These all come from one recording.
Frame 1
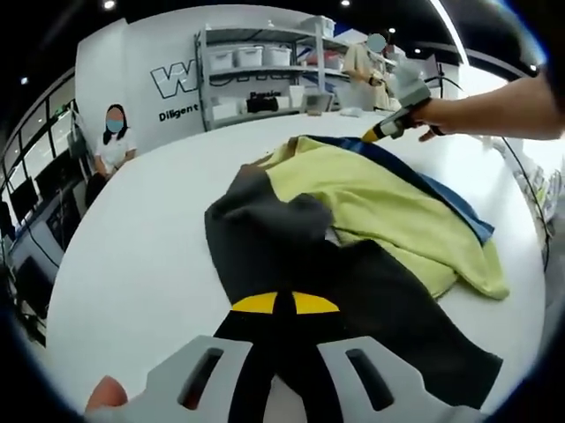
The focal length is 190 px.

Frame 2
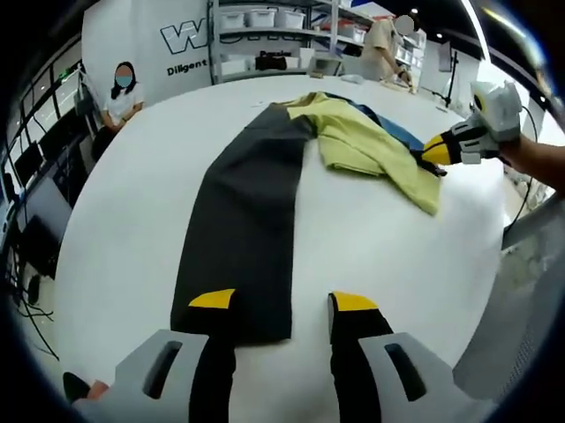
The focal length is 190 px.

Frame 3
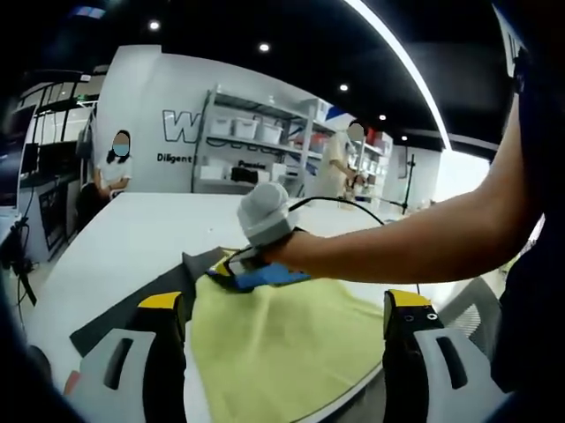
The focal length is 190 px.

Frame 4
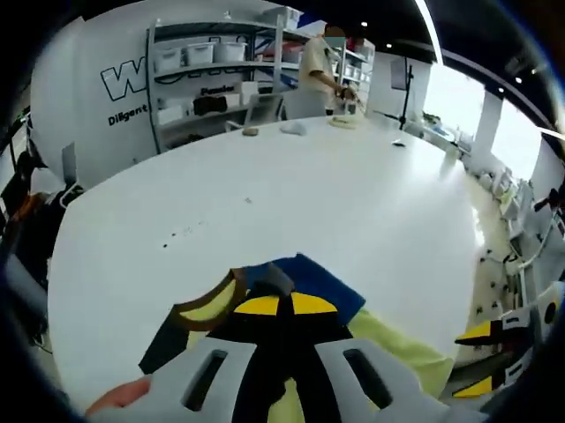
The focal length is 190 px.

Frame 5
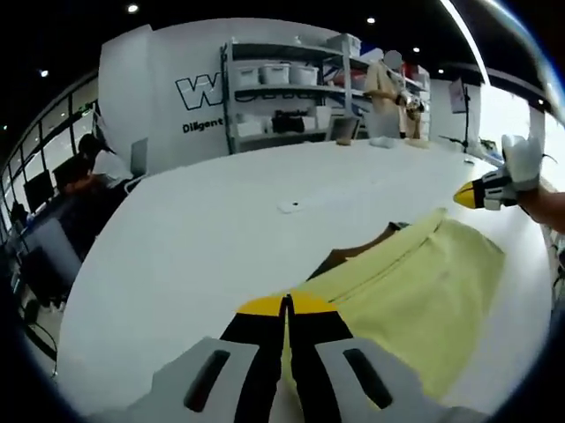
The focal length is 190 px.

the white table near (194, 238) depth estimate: 27.6cm
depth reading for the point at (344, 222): 29.3cm
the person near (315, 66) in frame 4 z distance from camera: 106.8cm
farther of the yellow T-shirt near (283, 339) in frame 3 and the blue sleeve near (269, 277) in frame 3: the blue sleeve
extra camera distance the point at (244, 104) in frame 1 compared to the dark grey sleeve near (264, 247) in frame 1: 165.3cm
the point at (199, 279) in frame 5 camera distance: 20.2cm
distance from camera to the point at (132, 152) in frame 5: 138.9cm
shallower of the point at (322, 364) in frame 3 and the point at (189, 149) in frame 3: the point at (322, 364) in frame 3
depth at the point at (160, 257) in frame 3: 35.7cm
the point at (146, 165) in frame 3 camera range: 198.1cm
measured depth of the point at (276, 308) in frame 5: 9.2cm
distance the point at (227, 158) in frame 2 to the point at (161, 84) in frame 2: 249.4cm
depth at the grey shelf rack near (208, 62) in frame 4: 129.6cm
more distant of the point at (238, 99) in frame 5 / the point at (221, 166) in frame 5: the point at (238, 99) in frame 5
